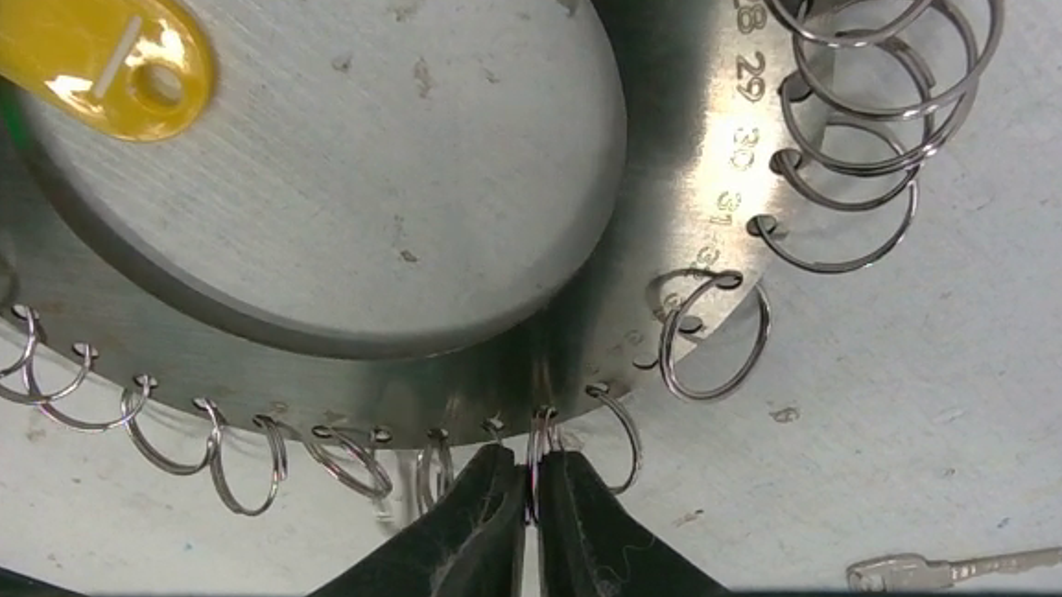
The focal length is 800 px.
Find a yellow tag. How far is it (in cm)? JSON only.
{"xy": [91, 37], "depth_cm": 10.2}
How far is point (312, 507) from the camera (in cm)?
19.2
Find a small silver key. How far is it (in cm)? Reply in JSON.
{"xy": [904, 572], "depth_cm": 20.4}
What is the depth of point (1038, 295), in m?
0.135
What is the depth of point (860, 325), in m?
0.141
